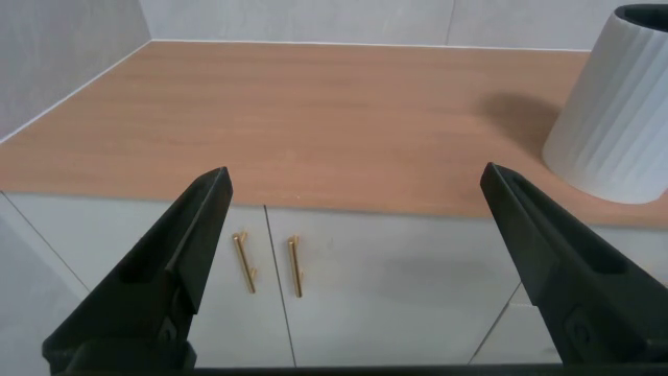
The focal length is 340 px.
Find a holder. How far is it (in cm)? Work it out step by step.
Pixel: (616, 104)
Endpoints: (605, 23), (605, 200)
Size in pixels = 200 - 23 = 177 px
True size ~ 20.5 cm
Distance = focal length * true size / size in pixels = 340 * 20.5 / 177 = 39.4 cm
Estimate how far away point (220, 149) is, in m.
0.500
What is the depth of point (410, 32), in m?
0.829
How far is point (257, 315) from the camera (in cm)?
69.7
